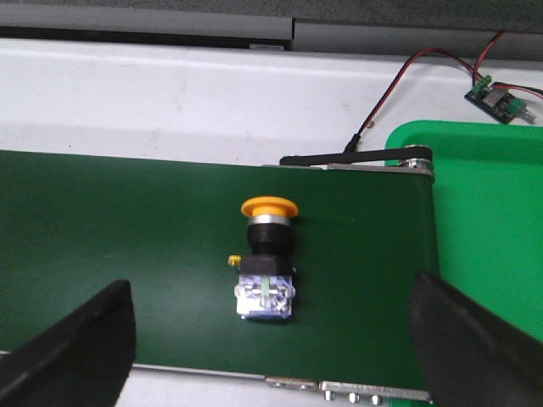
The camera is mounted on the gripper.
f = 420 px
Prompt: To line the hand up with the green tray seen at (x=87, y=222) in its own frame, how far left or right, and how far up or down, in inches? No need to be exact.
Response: 5 in left and 2 in down

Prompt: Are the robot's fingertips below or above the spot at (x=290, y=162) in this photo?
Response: below

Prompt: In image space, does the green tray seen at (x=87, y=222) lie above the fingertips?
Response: yes

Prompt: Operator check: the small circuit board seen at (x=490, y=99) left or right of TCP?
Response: right

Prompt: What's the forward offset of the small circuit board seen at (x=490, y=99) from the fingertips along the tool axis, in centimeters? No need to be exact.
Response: 32 cm

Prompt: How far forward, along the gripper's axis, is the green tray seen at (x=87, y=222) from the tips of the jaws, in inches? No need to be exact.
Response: 7 in

